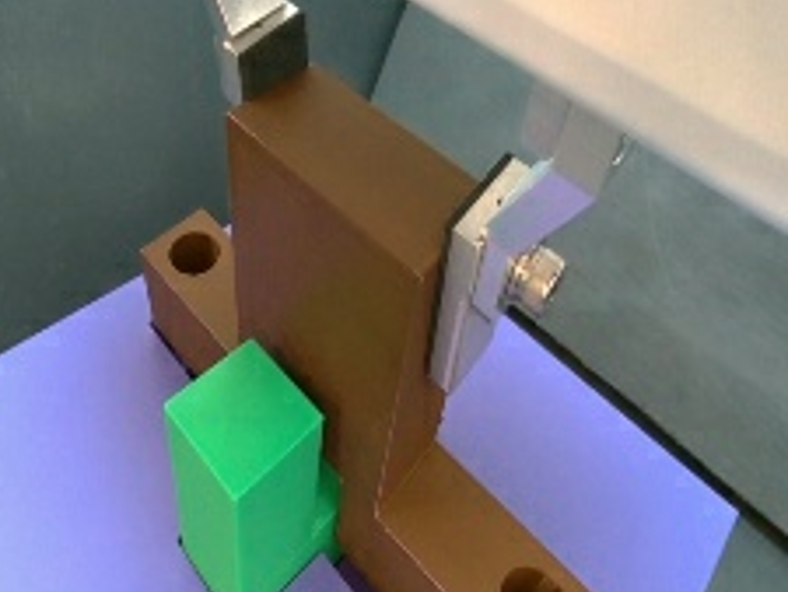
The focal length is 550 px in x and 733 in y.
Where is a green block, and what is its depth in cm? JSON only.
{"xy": [246, 471], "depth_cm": 13.4}
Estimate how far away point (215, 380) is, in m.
0.149
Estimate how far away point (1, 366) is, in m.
0.212
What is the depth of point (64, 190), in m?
0.287
